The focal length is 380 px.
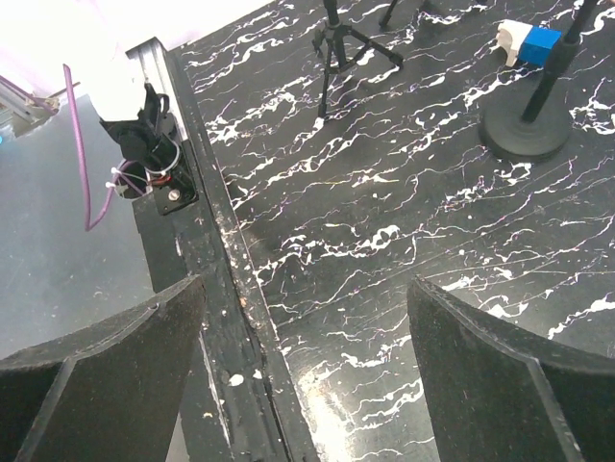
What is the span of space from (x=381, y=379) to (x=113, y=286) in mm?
417

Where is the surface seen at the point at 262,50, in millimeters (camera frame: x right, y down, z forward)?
(-82, -335, 682)

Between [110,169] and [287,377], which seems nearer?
[287,377]

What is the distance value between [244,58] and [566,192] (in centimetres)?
56.0

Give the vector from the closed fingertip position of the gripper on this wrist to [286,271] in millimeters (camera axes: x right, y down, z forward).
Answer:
(-27, 31, 365)

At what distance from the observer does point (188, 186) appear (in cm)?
60.4

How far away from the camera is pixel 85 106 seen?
747mm

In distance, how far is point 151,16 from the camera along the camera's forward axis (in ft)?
2.370

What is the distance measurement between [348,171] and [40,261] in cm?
53.3

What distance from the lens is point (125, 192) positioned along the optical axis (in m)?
0.635

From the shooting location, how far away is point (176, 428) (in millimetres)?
473

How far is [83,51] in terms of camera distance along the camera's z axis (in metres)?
0.406

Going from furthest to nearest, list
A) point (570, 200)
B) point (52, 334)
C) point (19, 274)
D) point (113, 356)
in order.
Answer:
point (19, 274) > point (52, 334) > point (570, 200) > point (113, 356)

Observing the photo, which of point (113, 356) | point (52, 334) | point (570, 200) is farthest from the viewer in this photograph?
point (52, 334)

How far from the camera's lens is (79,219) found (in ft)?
2.104

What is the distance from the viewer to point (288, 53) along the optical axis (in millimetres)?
663

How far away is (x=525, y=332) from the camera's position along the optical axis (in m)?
0.091

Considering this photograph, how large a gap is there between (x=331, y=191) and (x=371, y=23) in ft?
1.066

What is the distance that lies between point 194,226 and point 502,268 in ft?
1.416

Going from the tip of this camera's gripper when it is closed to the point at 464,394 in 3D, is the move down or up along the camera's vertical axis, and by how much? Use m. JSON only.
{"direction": "down", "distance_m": 0.021}

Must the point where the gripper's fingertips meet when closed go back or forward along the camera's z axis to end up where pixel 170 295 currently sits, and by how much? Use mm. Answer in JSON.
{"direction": "back", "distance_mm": 33}

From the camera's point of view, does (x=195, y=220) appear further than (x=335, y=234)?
Yes

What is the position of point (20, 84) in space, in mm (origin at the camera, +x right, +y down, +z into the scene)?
(-560, -293, 726)

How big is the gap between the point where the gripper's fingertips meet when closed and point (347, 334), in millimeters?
336

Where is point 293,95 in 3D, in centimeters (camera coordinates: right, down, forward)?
(-2.4, -23.1, 62.5)

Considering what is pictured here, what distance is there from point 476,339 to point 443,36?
2.093 ft

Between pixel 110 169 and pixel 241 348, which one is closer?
pixel 241 348
